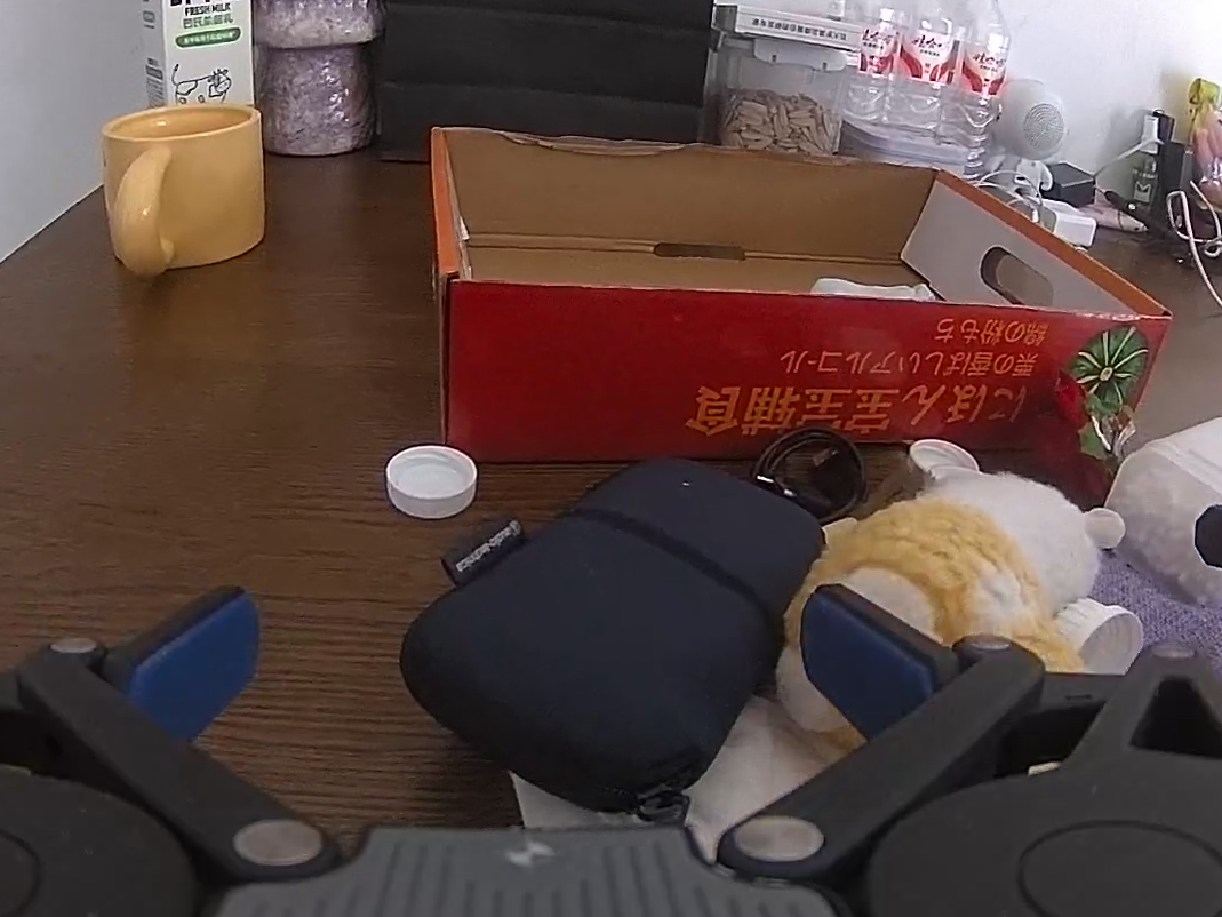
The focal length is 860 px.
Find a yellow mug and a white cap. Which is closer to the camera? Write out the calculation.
Yellow mug: pixel (183, 168), depth ≈ 41.6 cm
White cap: pixel (424, 478), depth ≈ 28.0 cm
Depths: 28.0 < 41.6
Closer to the camera: white cap
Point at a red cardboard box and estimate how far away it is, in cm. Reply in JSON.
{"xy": [628, 303], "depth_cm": 27.3}
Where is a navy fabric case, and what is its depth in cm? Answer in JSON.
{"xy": [602, 659], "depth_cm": 17.0}
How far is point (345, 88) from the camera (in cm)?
65.4
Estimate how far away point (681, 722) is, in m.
0.16
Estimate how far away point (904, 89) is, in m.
0.69
